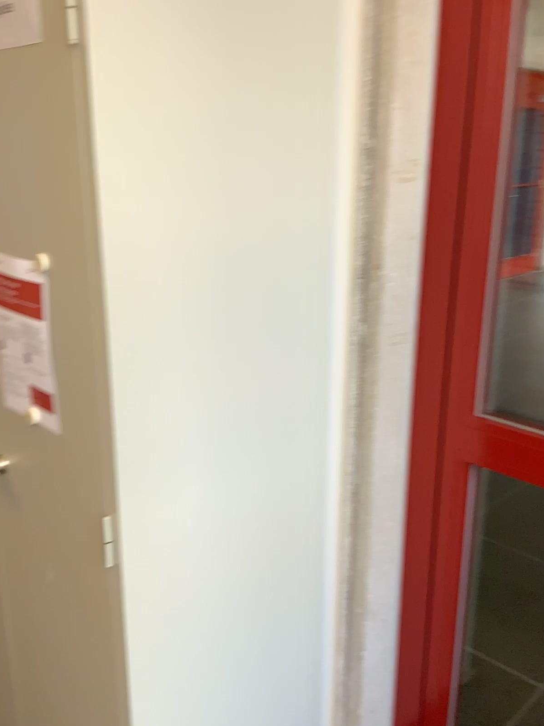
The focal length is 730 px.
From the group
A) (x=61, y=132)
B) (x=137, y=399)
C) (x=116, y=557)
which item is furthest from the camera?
(x=116, y=557)

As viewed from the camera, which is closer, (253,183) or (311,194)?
(253,183)

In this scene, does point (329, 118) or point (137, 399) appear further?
point (329, 118)

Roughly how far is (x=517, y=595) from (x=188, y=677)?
1.66 metres

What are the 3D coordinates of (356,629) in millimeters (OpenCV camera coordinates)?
(183, 577, 1582)

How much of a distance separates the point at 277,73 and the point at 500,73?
37 cm

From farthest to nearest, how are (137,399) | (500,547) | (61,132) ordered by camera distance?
(500,547)
(137,399)
(61,132)

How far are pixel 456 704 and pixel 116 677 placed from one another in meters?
1.20

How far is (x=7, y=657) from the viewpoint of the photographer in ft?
5.76

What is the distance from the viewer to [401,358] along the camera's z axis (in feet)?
4.64

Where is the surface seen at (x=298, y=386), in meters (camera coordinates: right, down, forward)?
(0.05, 0.05, 1.43)

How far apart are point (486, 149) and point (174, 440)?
72 centimetres

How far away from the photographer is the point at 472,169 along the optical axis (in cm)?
125

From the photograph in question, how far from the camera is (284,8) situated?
118 centimetres

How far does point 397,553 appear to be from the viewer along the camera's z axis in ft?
4.99

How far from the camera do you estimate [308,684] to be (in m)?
1.69

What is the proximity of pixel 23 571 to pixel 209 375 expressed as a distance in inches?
26.4

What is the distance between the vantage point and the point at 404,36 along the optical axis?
1.26 meters

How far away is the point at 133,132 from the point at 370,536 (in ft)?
3.05

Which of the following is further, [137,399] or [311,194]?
[311,194]

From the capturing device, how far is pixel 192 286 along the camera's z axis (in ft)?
3.90

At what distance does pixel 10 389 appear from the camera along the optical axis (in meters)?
1.39

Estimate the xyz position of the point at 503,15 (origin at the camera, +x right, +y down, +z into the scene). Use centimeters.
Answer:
(37, -56, 116)
